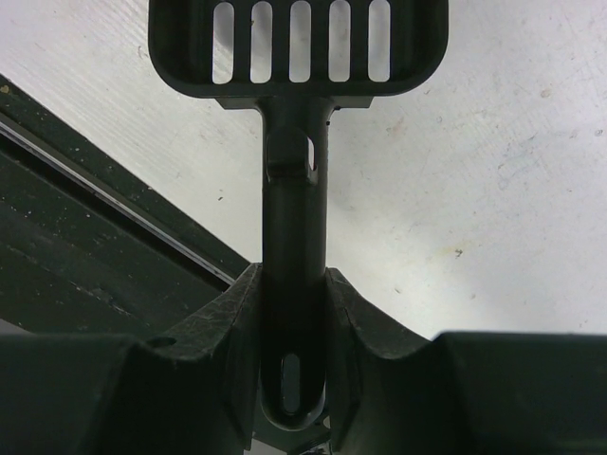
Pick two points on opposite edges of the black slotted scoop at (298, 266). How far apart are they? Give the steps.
True size: about 11.6 cm
Edges: (298, 82), (298, 428)
Apparent size = 428 - 82 = 346 px
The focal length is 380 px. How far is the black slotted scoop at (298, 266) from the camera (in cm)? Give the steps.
Distance from the camera = focal length * true size / apparent size = 380 * 11.6 / 346 = 12.7 cm
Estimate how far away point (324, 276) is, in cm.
12.9
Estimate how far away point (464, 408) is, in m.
0.03
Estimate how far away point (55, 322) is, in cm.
27.5
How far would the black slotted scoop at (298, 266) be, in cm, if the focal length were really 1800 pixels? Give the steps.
Distance from the camera = focal length * true size / apparent size = 1800 * 11.6 / 346 = 60.3 cm
